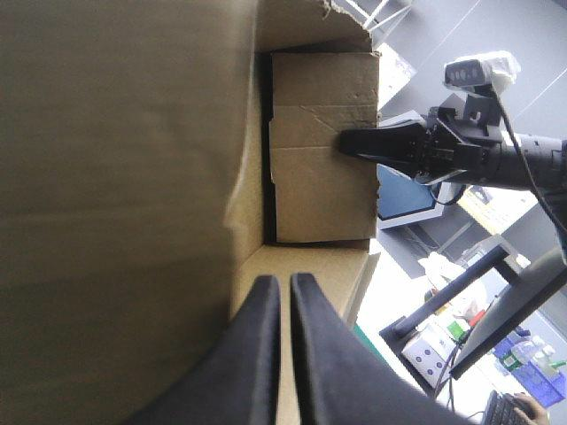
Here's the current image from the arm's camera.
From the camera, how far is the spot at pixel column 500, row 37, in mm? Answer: Estimated at 3973 mm.
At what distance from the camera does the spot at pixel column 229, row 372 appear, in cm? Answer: It's roughly 7.3 cm from the lens.
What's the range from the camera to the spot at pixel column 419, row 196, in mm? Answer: 5008 mm, roughly.
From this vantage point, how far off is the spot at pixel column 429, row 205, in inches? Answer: Estimated at 195.8 in.
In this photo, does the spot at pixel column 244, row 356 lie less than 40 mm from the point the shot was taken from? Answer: no
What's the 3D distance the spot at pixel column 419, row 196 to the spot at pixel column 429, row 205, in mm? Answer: ~151 mm
